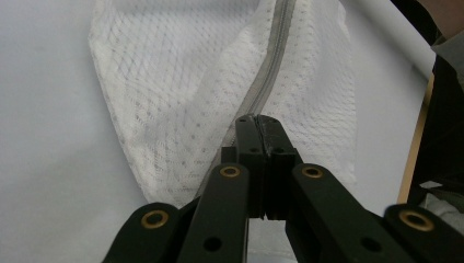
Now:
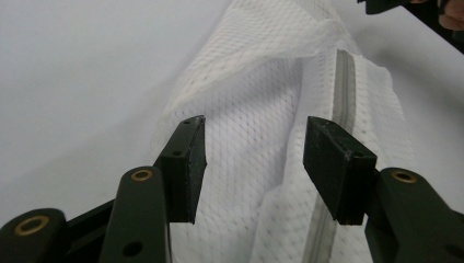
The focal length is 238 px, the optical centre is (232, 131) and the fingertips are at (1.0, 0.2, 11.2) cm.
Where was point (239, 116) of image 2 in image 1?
[195, 20]
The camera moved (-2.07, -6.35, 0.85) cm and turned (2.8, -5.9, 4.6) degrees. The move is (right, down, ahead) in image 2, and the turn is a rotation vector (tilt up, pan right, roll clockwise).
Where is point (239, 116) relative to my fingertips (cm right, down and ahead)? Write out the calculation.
In image 1: (195, 20)
Lens distortion: small
Without the rotation = (195, 20) rotated by (-2.8, 5.9, -4.6) degrees = (212, 37)
Shift in y = 37 - 116 = -79 px
Pixels from centre = 37 - 131 = -94 px
Depth = (focal length * move down - pixels from centre * move ahead) / shift = (238 * (-6.35) - (-94) * 0.85) / (-79) = (-1511.3 - (-79.9)) / (-79) = -1431.4 / (-79) = 18.1 cm
Right of the camera = (x - centre x) * depth / focal length = (239 - 232) * 18.1 / 238 = 0.5 cm
Down from the camera = (y - centre y) * depth / focal length = (116 - 131) * 18.1 / 238 = -1.1 cm
Offset = (right, down, depth) - fingertips = (0.5, -1.1, 18.1) - (1.0, 0.2, 11.2) = (-0.5, -1.3, 6.9) cm
Between the fingers? no
